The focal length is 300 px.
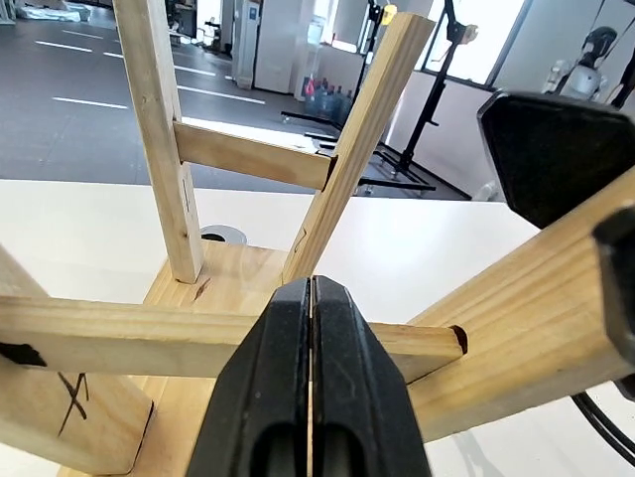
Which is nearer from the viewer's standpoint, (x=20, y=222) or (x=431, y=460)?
(x=431, y=460)

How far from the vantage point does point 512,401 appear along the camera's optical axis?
3.35 inches

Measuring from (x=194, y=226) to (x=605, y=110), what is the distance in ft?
0.850

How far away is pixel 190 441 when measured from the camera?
18.1cm

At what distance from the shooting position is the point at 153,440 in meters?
0.177

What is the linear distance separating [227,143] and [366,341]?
0.197 m

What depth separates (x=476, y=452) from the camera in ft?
0.719

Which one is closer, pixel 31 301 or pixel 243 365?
pixel 243 365

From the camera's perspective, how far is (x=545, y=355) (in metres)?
0.078

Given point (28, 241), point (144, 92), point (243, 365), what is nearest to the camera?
point (243, 365)

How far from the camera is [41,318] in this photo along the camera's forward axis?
8.3 cm

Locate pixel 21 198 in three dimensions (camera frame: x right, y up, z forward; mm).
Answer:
(-322, 68, 326)

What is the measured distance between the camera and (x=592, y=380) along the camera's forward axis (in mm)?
75

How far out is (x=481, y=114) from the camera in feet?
0.250

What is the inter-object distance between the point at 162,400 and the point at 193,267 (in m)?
0.111

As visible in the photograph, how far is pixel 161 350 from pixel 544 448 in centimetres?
29.0

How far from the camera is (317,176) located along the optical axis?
23.4 cm

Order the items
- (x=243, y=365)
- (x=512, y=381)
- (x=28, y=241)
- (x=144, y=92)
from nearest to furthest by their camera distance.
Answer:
1. (x=243, y=365)
2. (x=512, y=381)
3. (x=144, y=92)
4. (x=28, y=241)

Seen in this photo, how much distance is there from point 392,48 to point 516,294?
17.0cm

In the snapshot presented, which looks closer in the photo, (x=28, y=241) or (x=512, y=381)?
(x=512, y=381)

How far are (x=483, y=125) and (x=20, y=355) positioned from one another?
146mm

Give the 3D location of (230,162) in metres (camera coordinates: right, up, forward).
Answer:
(-0.065, 0.073, 0.226)

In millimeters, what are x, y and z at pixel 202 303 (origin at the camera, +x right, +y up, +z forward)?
(-100, -38, 263)
